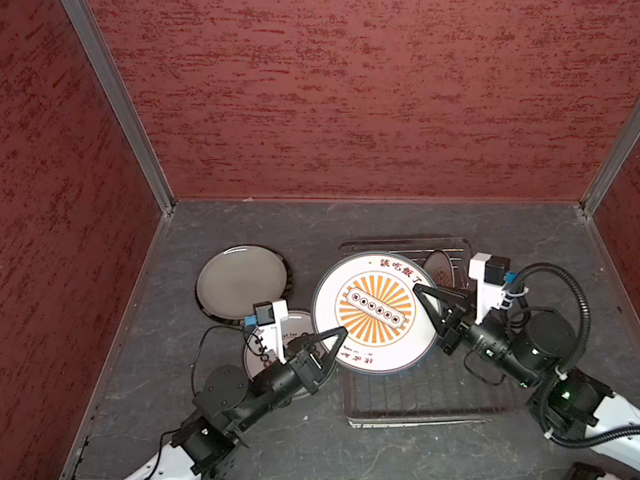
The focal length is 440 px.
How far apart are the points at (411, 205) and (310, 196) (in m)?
0.295
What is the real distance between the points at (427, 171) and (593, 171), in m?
0.463
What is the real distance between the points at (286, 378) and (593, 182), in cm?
102.9
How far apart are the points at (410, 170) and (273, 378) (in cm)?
74.3
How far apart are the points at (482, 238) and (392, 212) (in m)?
0.251
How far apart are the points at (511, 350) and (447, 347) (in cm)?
8.3
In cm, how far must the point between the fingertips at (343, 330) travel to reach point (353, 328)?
1.9
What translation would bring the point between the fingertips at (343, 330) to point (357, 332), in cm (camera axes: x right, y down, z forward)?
2.2, 0.2, -0.6
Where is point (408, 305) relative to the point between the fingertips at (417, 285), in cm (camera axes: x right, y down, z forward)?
-1.2, 3.1, 0.9
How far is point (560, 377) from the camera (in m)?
0.510
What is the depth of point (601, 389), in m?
0.561
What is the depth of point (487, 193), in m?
1.272
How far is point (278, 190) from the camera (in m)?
1.255
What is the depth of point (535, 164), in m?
1.189
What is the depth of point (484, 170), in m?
1.207
